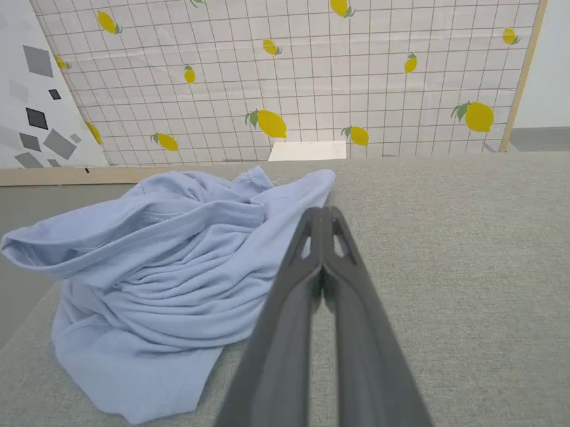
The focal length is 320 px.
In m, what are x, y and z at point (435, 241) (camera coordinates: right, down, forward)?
(0.131, 0.025, 0.276)

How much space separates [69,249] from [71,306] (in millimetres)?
76

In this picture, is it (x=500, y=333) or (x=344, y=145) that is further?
(x=344, y=145)

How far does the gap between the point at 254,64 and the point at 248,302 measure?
0.69 meters

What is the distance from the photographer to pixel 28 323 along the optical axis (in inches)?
11.70

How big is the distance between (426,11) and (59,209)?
3.729ft

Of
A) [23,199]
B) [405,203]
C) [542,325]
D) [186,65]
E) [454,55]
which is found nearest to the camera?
[542,325]

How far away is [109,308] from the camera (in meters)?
0.25

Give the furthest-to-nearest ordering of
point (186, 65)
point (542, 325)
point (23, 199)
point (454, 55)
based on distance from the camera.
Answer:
point (23, 199) > point (186, 65) > point (454, 55) > point (542, 325)

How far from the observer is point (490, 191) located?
1.055 ft

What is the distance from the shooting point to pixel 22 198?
1.10 meters

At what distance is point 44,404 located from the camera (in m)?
0.23

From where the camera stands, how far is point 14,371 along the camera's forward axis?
0.835 ft

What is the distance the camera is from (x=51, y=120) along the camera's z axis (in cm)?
94.8

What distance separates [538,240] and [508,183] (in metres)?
0.09

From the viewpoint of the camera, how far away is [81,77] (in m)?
0.85

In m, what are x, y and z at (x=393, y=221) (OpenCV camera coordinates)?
(0.103, 0.007, 0.303)

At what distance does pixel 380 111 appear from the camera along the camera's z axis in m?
0.81

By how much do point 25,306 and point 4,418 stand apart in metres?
0.67

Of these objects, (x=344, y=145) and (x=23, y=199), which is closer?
(x=344, y=145)

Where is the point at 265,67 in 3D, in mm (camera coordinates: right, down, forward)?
(-47, -359, 776)

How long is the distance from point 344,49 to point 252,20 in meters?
0.22

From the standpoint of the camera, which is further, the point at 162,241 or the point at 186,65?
the point at 186,65
